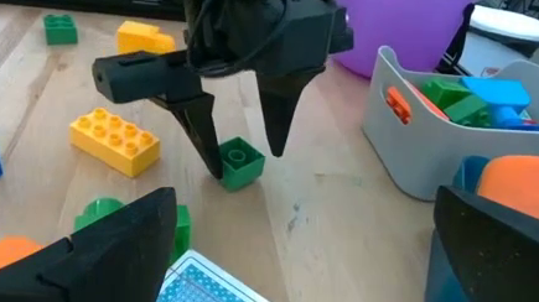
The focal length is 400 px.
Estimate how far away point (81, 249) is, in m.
0.07
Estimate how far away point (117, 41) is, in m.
0.47
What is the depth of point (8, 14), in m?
0.48
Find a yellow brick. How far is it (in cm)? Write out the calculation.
Location: (105, 136)
Edges: (77, 120), (153, 162)
Apparent size = sqrt((153 - 77)**2 + (162 - 120)**2) = 87 px
Physical size ~ 6.7 cm
Distance = focal length * physical size / apparent size = 400 * 6.7 / 87 = 30.8 cm
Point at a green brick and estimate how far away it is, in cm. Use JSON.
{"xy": [58, 24], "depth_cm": 43.9}
